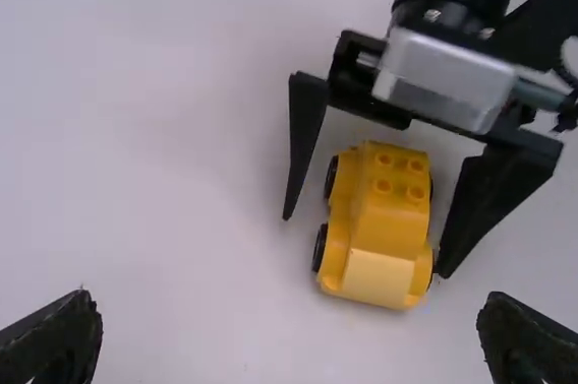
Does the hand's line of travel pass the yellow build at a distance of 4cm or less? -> no
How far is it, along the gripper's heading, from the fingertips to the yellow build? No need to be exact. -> 9cm
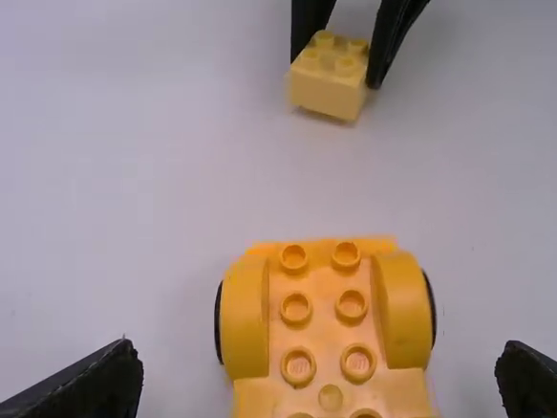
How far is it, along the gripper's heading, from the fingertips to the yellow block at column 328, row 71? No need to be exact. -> 10cm
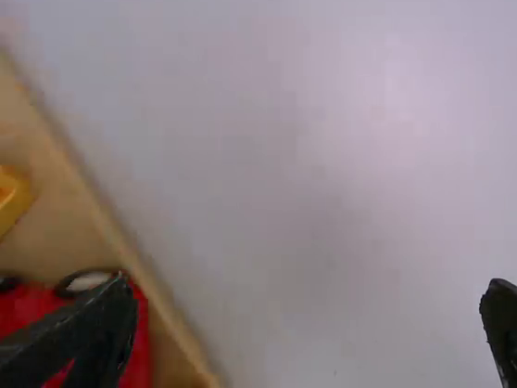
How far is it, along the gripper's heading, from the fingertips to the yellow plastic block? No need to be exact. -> 7cm
